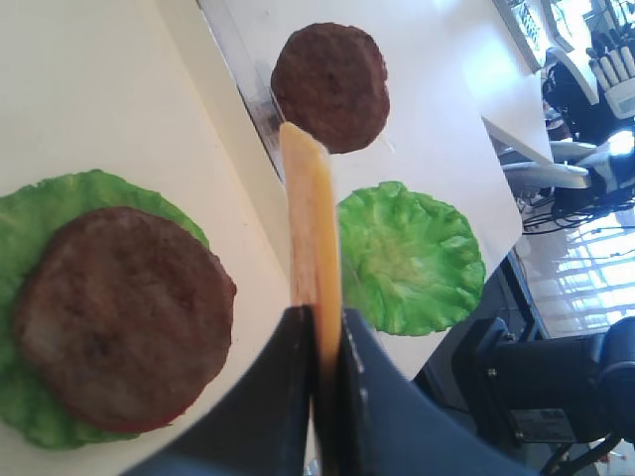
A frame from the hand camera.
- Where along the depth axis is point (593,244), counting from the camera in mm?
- 2998mm
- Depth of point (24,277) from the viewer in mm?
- 192mm
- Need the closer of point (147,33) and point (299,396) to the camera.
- point (299,396)
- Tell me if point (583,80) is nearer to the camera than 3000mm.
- yes
